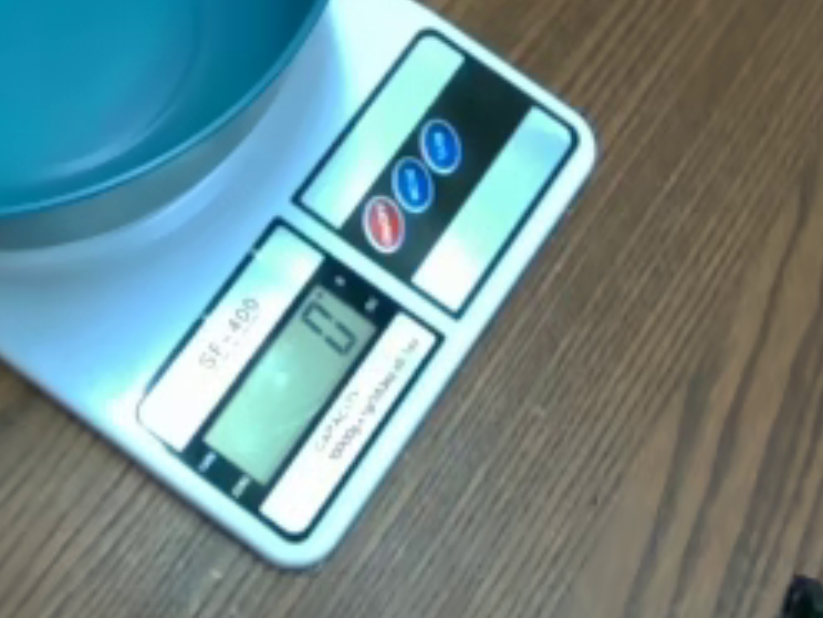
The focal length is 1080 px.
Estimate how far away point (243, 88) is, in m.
0.272
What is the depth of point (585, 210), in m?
0.317
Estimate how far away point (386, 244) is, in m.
0.294
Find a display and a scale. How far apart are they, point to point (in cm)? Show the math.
Display: pixel (293, 380), depth ≈ 28.3 cm
Scale: pixel (257, 327), depth ≈ 28.6 cm
Gap in the image plane ≈ 1.7 cm
Depth gap = 28.6 - 28.3 = 0.3 cm
Distance = sqrt(gap in the image plane^2 + depth gap^2) = sqrt(1.7^2 + 0.3^2) = 1.7 cm
